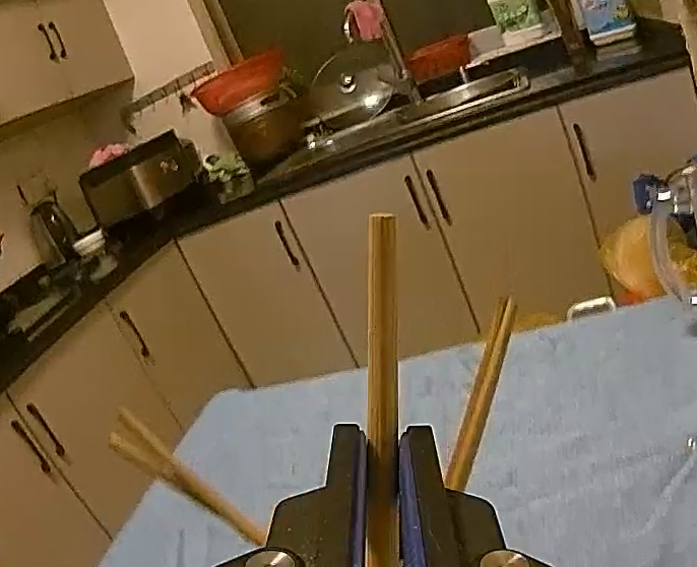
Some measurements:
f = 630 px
(1) How far away does pixel (343, 199) sit from the point where this was shot? (in centimetres) Just the number.
Solution: 156
(2) How far away does pixel (23, 147) sit from the point where this was shot? (in centimetres) Just the number.
Solution: 190
(3) How far away does pixel (298, 310) sit from the point where this was shot? (in centimetres) Just the number.
Solution: 174
(4) How far away does pixel (55, 91) sit from the point where this was shot? (in centimetres) Just the number.
Solution: 172
(5) How far away does pixel (540, 156) sit from the point where this was shot? (in centimetres) Just the number.
Solution: 140
(6) How far away does pixel (506, 123) sit from the point where this was shot? (in centimetres) Just the number.
Solution: 138
(7) depth from camera for pixel (193, 469)
(in centimetres) Just the number.
Solution: 62
